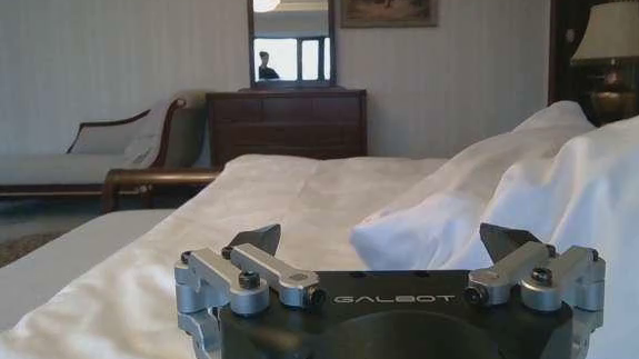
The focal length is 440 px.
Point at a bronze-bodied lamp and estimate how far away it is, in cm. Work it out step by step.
Position in the image: (616, 40)
Endpoints: (594, 7), (636, 108)
Size in the image = sqrt((636 - 594)^2 + (108 - 7)^2) = 109 px
Actual size: about 59.4 cm
Distance = focal length * actual size / size in the image = 440 * 59.4 / 109 = 239.8 cm
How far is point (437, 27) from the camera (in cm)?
360.4
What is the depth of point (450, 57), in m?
3.629
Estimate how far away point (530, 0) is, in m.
3.601
